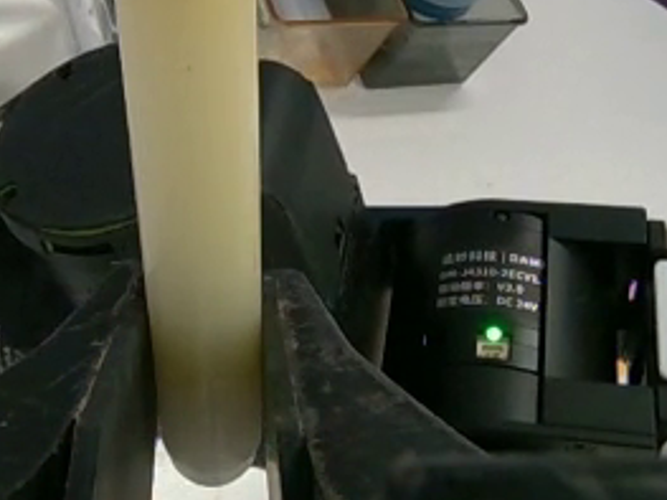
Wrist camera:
Which is more close to camera, pixel [358, 82] or pixel [660, 303]?
pixel [660, 303]
delta depth pixel [663, 333] vs pixel [72, 224]?
4.0 cm
How far away from the viewer does pixel [386, 178] sit?
53.6 cm
Quick one: depth of pixel [379, 341]?
24.3 cm
Looking at this photo, what's the depth of pixel [599, 153]?
62.1 cm
